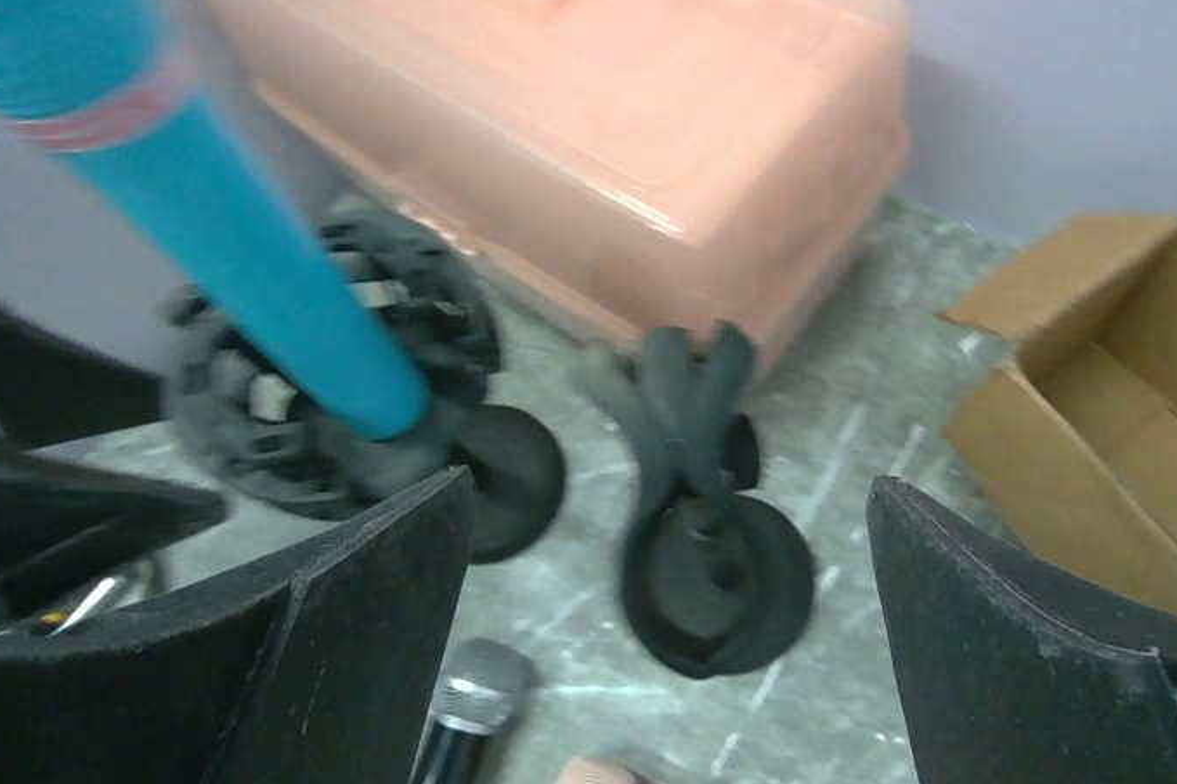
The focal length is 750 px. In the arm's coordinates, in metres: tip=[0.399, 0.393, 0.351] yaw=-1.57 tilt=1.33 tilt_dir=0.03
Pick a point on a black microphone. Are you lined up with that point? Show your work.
Black microphone: at (486, 670)
Where the gripper would land if it went straight down: (762, 670)
Offset right in the image: about -0.153 m
Offset up in the image: about -0.002 m
Image right, in the arm's axes = (cos(yaw), sin(yaw)) = (cos(-1.57), sin(-1.57)) = (0.001, -1.000)
Image up, in the arm's axes = (-sin(yaw), cos(yaw)) = (1.000, 0.001)
Move = offset right * image right + offset up * image up = -0.153 * (0.001, -1.000) + (-0.002) * (1.000, 0.001) = (-0.002, 0.153) m
Target = tip + move = (0.399, 0.393) + (-0.002, 0.153) = (0.397, 0.546) m
Length of the move = sqrt((-0.002)^2 + 0.153^2) = 0.153 m
Lined up (within 0.02 m)? 0.153 >= 0.02, so no
